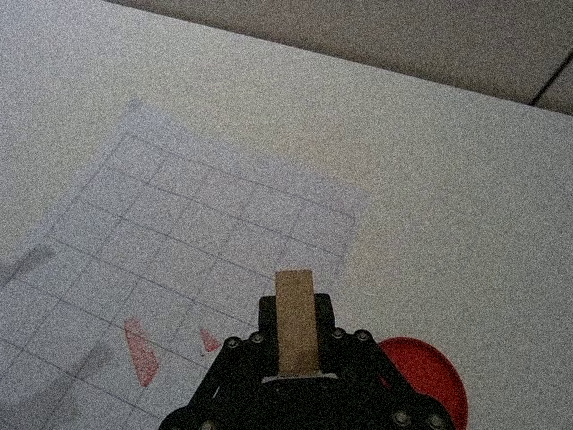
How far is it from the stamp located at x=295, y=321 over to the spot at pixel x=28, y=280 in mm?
197

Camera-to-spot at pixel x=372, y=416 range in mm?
110

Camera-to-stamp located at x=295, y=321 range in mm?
159

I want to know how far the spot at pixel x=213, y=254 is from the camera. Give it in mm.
252

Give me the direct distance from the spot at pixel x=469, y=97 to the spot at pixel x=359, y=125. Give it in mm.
111

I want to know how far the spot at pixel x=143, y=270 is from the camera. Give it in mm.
244

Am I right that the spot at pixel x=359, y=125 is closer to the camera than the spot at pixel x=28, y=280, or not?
No

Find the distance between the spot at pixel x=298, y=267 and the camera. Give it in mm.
249

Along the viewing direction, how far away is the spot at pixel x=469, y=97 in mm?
323

